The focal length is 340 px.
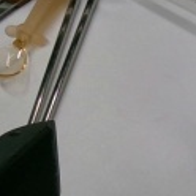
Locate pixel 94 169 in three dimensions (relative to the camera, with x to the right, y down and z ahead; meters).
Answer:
(-0.001, 0.036, 0.174)

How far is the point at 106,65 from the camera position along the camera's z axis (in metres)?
0.229

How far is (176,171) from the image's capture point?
0.519ft

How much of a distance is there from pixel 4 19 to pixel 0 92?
9.2cm

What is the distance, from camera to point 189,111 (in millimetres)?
181

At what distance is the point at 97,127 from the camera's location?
19.3 cm

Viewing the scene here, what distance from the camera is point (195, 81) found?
0.196m

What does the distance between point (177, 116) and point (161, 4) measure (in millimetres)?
118

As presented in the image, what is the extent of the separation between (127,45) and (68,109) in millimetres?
64

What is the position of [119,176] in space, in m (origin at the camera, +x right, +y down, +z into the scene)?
(0.011, 0.038, 0.167)

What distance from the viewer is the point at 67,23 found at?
27.4 centimetres

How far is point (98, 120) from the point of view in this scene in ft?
0.646

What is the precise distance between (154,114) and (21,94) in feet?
0.294

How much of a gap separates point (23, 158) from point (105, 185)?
92mm

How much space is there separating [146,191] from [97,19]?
0.158 metres

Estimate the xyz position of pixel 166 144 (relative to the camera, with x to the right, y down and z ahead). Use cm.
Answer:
(3.5, 2.4, 17.1)

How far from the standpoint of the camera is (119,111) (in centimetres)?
19.7

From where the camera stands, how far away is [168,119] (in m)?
0.182
